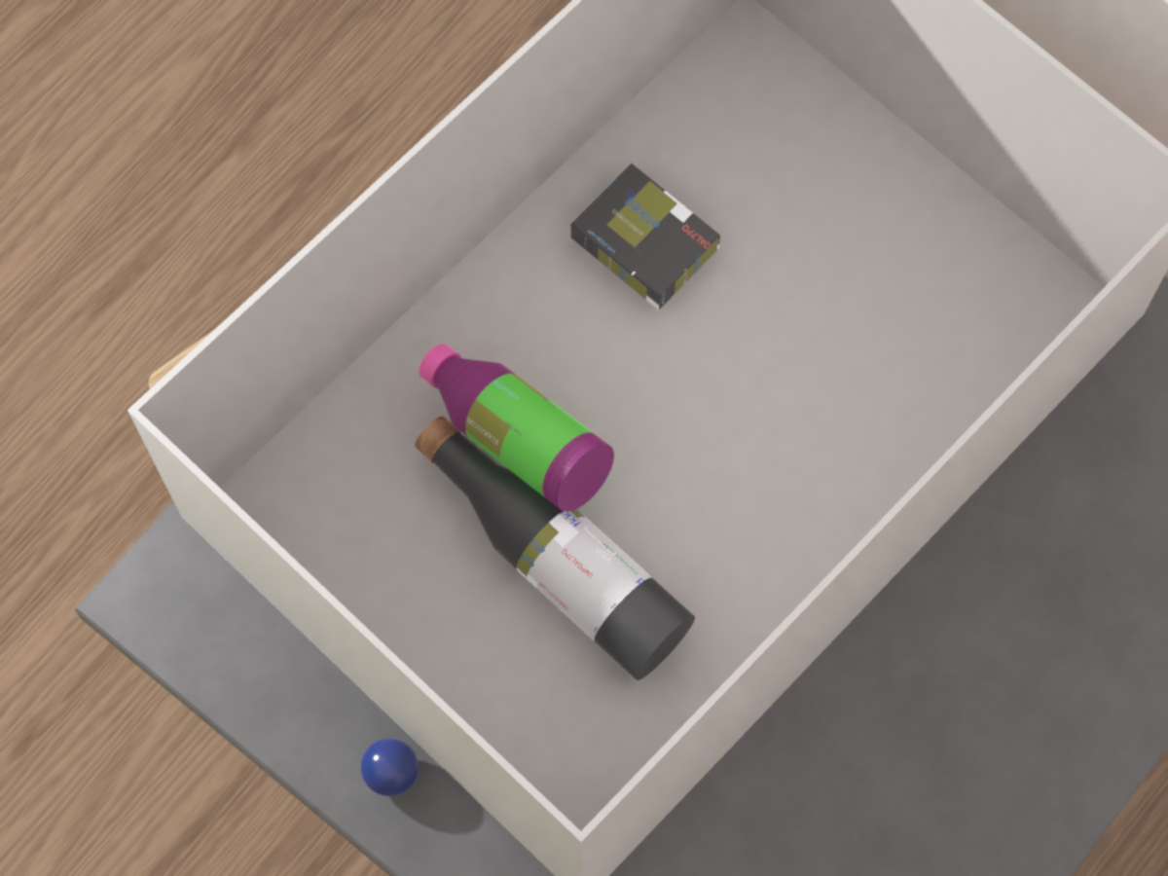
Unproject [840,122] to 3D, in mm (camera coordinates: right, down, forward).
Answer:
(195, -240, 1894)

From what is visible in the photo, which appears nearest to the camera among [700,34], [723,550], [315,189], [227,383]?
[227,383]

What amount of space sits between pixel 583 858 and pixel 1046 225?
617mm

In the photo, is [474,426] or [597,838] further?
[474,426]

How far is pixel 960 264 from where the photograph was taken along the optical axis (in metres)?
1.85

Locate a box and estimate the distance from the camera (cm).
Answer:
(644, 236), 183.4 cm

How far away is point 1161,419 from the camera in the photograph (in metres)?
1.81

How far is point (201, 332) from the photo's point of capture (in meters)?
2.58

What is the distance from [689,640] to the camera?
1.75 metres

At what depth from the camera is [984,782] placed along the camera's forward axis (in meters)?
1.72

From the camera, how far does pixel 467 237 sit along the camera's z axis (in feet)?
6.01

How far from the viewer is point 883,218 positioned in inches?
73.46

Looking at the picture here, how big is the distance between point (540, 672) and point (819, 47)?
0.53 metres

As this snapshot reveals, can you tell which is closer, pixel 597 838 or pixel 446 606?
pixel 597 838

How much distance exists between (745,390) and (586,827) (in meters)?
0.44

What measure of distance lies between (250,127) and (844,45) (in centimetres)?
96.1

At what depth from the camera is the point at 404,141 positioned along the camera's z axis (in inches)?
104.43

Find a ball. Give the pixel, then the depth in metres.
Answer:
[389, 767], 1.689 metres

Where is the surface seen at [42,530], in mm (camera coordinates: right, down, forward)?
(-546, 94, 2506)
